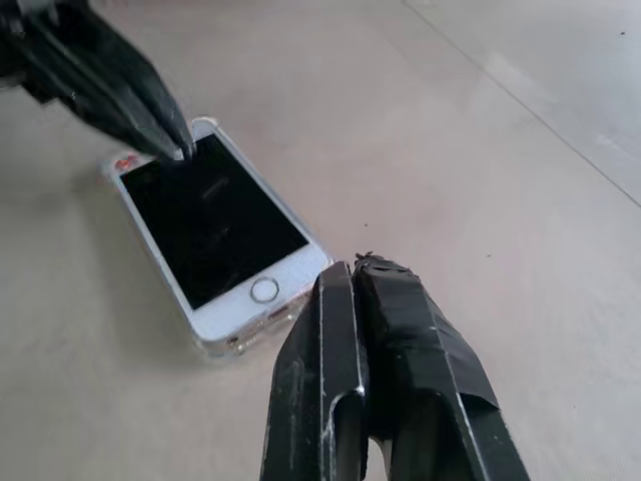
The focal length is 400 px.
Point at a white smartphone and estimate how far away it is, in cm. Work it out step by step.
Pixel: (234, 255)
Edges: (160, 268), (265, 184)
Size in the image = sqrt((265 - 160)^2 + (268 - 184)^2) = 134 px
Actual size: about 5.6 cm
Depth = focal length * actual size / size in the image = 400 * 5.6 / 134 = 16.7 cm
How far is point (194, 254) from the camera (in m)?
0.15
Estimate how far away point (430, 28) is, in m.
0.27
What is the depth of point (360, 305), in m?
0.07
